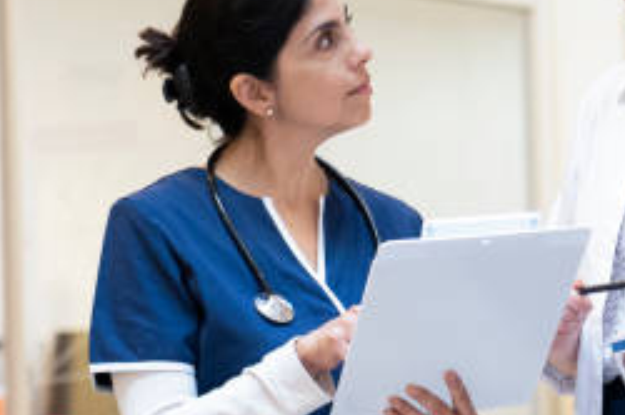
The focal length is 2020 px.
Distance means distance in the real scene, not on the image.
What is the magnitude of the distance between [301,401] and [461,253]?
12.5 inches

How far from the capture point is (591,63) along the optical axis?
347 inches

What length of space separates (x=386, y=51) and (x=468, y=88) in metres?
0.54

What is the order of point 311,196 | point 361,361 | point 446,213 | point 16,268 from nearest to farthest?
point 361,361, point 311,196, point 16,268, point 446,213

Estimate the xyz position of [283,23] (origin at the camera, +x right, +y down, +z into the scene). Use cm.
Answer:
(-4, -27, 292)

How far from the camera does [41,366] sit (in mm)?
6623

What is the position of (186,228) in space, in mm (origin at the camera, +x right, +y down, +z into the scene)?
(-172, 29, 2755)

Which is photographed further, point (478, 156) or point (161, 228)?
point (478, 156)

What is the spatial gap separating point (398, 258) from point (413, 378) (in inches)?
10.2

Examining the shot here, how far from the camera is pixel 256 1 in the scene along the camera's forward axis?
2908 millimetres

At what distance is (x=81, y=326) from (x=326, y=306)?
159 inches

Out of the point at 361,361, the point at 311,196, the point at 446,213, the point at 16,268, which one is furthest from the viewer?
the point at 446,213

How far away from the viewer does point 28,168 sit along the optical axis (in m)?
6.63

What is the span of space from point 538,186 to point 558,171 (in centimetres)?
20

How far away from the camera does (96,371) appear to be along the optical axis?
2.73 m

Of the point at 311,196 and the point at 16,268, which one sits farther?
the point at 16,268

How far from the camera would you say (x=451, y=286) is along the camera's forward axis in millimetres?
2478

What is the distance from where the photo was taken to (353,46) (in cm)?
295

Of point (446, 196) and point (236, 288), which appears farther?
point (446, 196)

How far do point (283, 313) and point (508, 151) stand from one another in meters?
5.85

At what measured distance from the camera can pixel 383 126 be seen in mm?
7962

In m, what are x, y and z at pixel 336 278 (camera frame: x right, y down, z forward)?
(0.03, 0.10, 2.86)

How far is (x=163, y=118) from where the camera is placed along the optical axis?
7079mm
